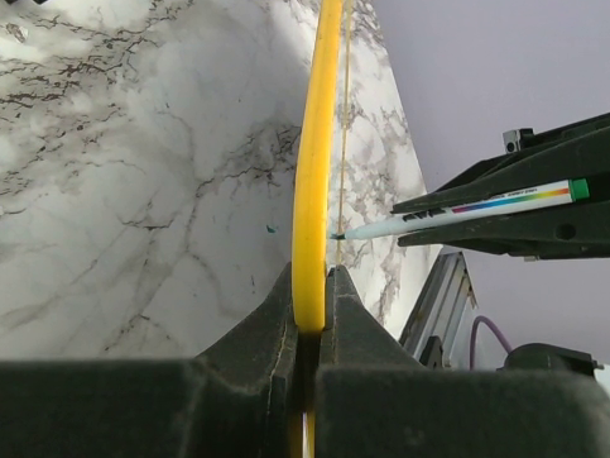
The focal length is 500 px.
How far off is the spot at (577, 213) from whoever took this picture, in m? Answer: About 0.222 metres
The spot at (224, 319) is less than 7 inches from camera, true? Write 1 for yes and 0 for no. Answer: 0
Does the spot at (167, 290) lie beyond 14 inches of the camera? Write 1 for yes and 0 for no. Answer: 0
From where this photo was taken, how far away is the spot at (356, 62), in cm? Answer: About 49.5 centimetres
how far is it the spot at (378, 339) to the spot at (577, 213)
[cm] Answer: About 17.9 centimetres
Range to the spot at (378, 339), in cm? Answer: About 8.7 centimetres
